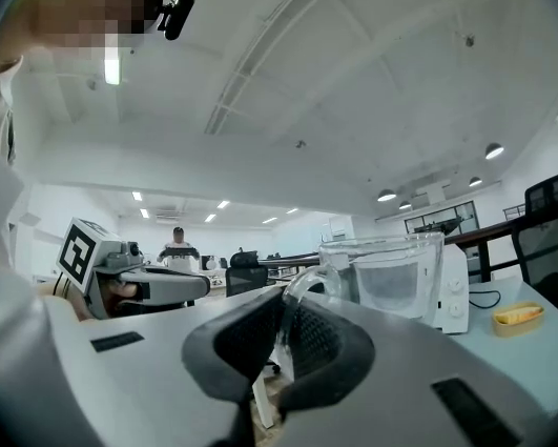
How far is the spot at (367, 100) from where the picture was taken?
218.4 cm

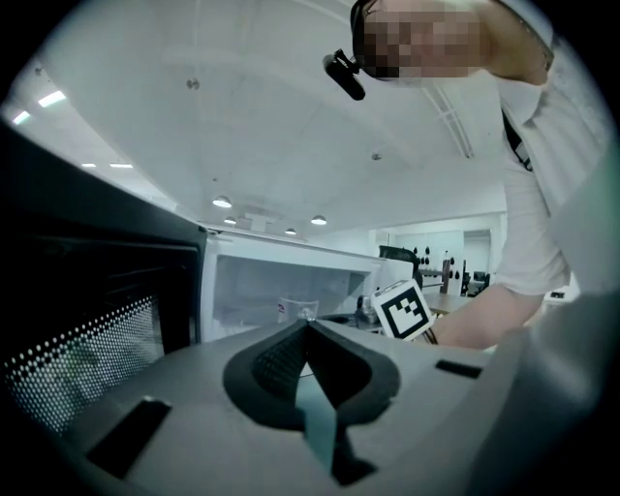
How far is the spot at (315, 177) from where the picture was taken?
408.8 cm

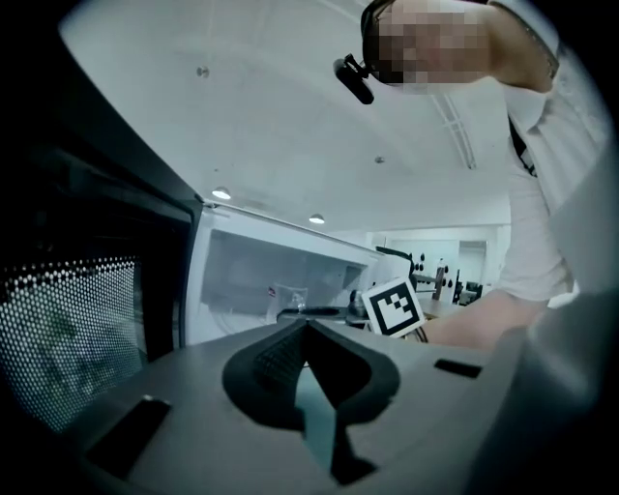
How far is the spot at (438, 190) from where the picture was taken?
258.0 cm

